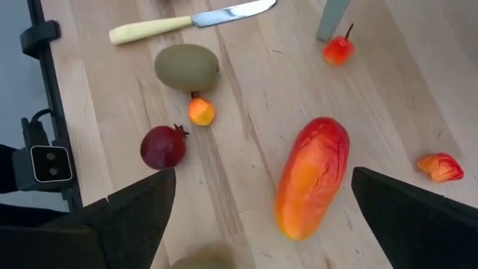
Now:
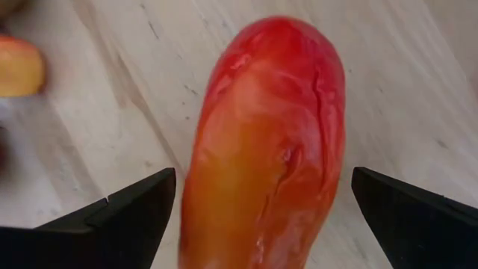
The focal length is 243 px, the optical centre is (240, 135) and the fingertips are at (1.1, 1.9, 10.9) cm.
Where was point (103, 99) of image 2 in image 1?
[237, 132]
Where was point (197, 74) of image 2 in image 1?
[284, 128]
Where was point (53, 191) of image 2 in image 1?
[202, 171]
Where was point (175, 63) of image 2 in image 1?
[275, 122]
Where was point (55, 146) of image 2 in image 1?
[208, 150]
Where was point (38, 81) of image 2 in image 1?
[214, 120]
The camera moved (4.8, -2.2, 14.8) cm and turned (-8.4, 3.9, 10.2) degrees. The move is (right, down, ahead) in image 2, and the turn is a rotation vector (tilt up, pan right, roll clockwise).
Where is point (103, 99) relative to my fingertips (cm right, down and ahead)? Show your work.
Match in image 1: (237, 132)
Lens distortion: small
Corrected for the turn = (237, 132) rotated by (8.4, -3.9, -10.2) degrees = (217, 98)
Disparity in x = 217 - 103 = 114 px
Pixels from centre = 217 - 240 = -23 px
Depth = (focal length * move right - pixels from centre * move ahead) / disparity = (243 * 4.8 - (-23) * 14.8) / 114 = (1166.4 - (-340.4)) / 114 = 1506.8 / 114 = 13.2 cm
Right of the camera = (x - centre x) * depth / focal length = (103 - 240) * 13.2 / 243 = -7.4 cm
Down from the camera = (y - centre y) * depth / focal length = (99 - 135) * 13.2 / 243 = -2.0 cm
From the fingertips = (right, down, depth) - fingertips = (-7.4, -2.0, 13.2) - (1.1, 1.9, 10.9) = (-8.5, -3.9, 2.3) cm
Between the fingers? no
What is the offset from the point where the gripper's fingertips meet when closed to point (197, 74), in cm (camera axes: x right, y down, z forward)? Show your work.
Match in image 1: (284, 128)
Lens distortion: small
Corrected for the turn = (284, 128) rotated by (8.4, -3.9, -10.2) degrees = (263, 86)
Disparity in x = 263 - 197 = 66 px
Pixels from centre = 263 - 240 = 23 px
Depth = (focal length * move right - pixels from centre * move ahead) / disparity = (243 * 4.8 - 23 * 14.8) / 66 = (1166.4 - 340.4) / 66 = 826 / 66 = 12.5 cm
Right of the camera = (x - centre x) * depth / focal length = (197 - 240) * 12.5 / 243 = -2.2 cm
Down from the camera = (y - centre y) * depth / focal length = (74 - 135) * 12.5 / 243 = -3.1 cm
From the fingertips = (right, down, depth) - fingertips = (-2.2, -3.1, 12.5) - (1.1, 1.9, 10.9) = (-3.3, -5.0, 1.6) cm
Between the fingers? no
